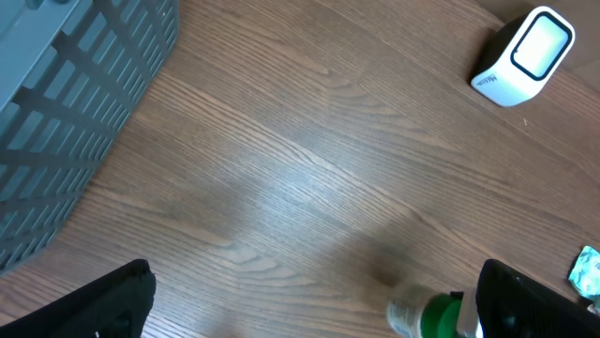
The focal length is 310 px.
- My fingers vs the grey basket at column 80, row 69: how far apart, left to right?
- Probably 0.145 m to the left.
- Tell me how much farther the gripper must advance to line up with the grey basket at column 80, row 69.
- Around 0.136 m forward.
